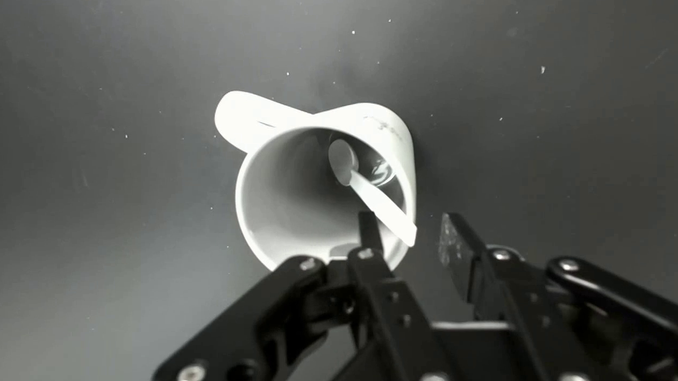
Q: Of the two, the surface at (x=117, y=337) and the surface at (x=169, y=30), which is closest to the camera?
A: surface at (x=169, y=30)
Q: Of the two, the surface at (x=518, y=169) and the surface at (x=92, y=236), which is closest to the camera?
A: surface at (x=518, y=169)
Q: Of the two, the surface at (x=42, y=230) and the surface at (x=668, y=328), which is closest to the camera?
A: surface at (x=668, y=328)
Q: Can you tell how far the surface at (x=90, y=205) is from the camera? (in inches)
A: 14.9
